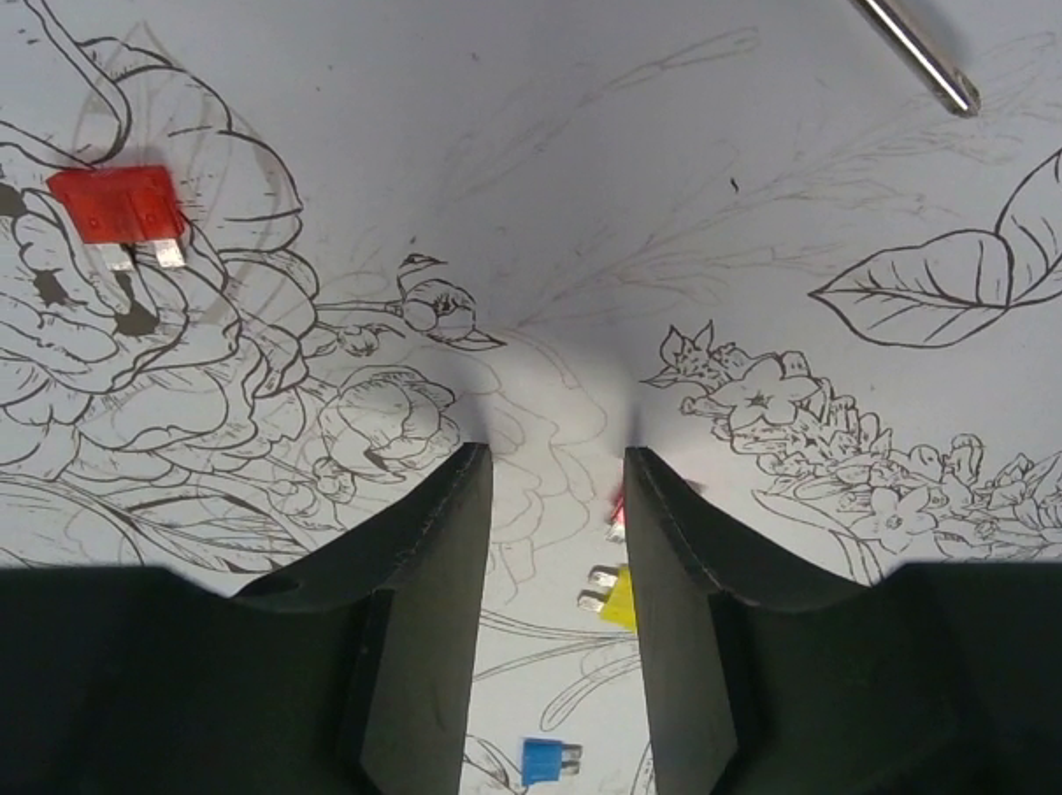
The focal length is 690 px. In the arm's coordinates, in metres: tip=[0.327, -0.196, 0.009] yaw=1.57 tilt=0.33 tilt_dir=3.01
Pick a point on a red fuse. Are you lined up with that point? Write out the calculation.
Red fuse: pixel (118, 207)
Going straight down, the gripper lands at: (533, 445)
Error right in the picture ≈ -0.071 m
Error up in the picture ≈ 0.057 m
Picture right, in the arm's axes = (cos(yaw), sin(yaw)) = (cos(1.57), sin(1.57)) = (0.001, 1.000)
Picture up, in the arm's axes = (-sin(yaw), cos(yaw)) = (-1.000, 0.001)
Move = error right × picture right + error up × picture up = -0.071 × (0.001, 1.000) + 0.057 × (-1.000, 0.001) = (-0.057, -0.071) m
Goal = tip + move = (0.327, -0.196) + (-0.057, -0.071) = (0.270, -0.267) m
Distance to move = √((-0.057)² + (-0.071)²) = 0.091 m
Lined up (within 0.02 m)? 0.091 ≥ 0.02, so no
